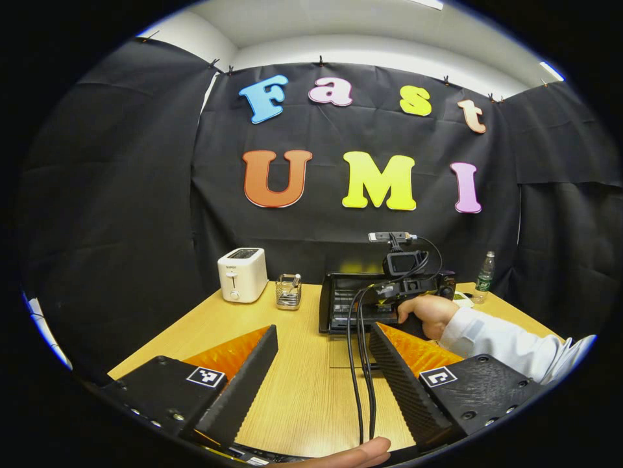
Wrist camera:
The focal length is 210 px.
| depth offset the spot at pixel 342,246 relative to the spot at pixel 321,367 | 525 millimeters. |
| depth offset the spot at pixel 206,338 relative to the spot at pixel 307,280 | -490 millimeters. |
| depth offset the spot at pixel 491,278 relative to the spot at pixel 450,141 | -277 millimeters. |
